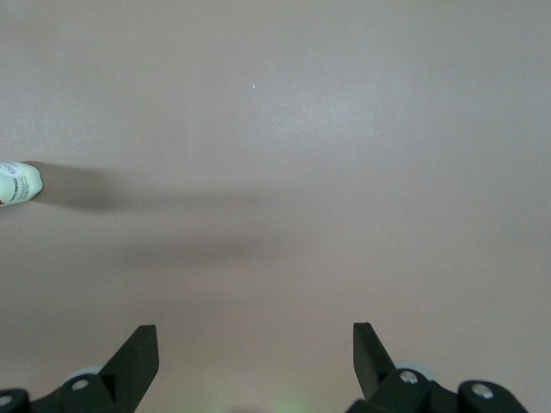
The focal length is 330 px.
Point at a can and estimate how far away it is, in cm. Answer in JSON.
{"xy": [16, 181], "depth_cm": 52.8}
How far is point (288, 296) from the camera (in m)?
0.647
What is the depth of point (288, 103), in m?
0.584
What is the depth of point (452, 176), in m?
0.611
